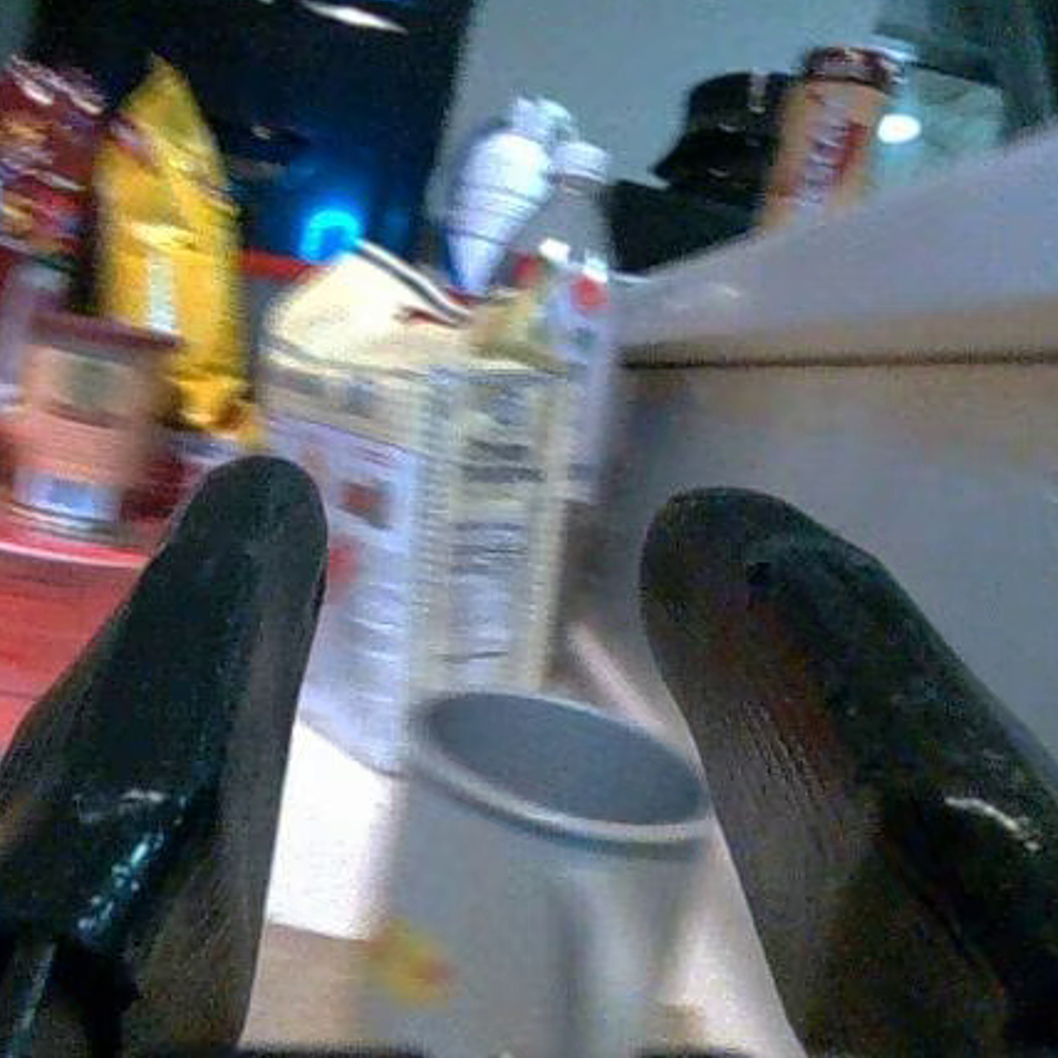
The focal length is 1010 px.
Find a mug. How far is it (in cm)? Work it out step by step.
Pixel: (538, 861)
Opposite edges: (387, 857), (692, 912)
Size in pixels = sqrt((692 - 387)^2 + (912 - 857)^2) = 310 px
Physical size ≈ 7.0 cm
Depth = focal length * physical size / size in pixels = 1010 * 7.0 / 310 = 22.8 cm
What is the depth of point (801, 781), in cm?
7.0
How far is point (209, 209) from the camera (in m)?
0.506
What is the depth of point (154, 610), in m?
0.071
